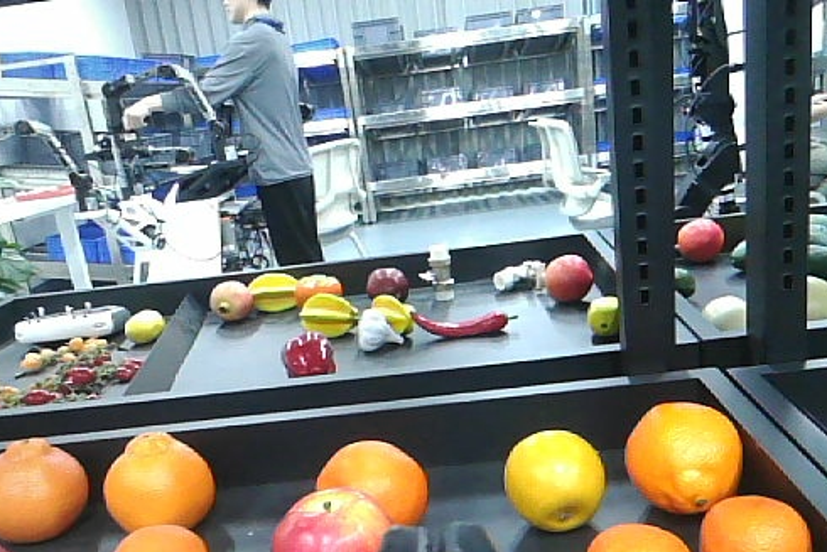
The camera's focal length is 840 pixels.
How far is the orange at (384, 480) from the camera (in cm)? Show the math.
Physical size ~ 9.0 cm
Edges: (331, 456), (427, 500)
Apparent size = sqrt((427 - 331)**2 + (500 - 456)**2) = 106 px
Distance from the camera = focal length * physical size / apparent size = 840 * 9.0 / 106 = 71.3 cm
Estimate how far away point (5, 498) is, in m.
0.781
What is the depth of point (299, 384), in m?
0.950
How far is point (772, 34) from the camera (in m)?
0.732
